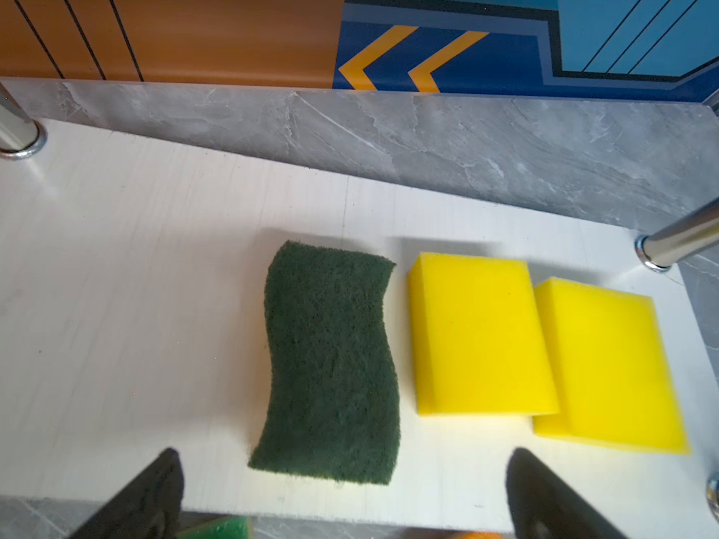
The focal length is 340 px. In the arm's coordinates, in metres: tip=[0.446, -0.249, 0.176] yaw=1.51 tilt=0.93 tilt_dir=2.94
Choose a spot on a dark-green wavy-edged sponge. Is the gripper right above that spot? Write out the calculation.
Dark-green wavy-edged sponge: at (329, 365)
Going straight down, the gripper lands at: (313, 464)
Gap right in the picture ≈ 0.006 m
Gap up in the picture ≈ 0.041 m
Picture right, in the arm's axes = (cos(yaw), sin(yaw)) = (cos(1.51), sin(1.51)) = (0.061, 0.998)
Picture up, in the arm's axes = (-sin(yaw), cos(yaw)) = (-0.998, 0.061)
Move = gap right * picture right + gap up * picture up = 0.006 * (0.061, 0.998) + 0.041 * (-0.998, 0.061) = (-0.041, 0.008) m
Target = tip + move = (0.446, -0.249) + (-0.041, 0.008) = (0.405, -0.241) m
Length of the move = sqrt((-0.041)^2 + 0.008^2) = 0.042 m
Lined up (within 0.02 m)? 0.042 >= 0.02, so no
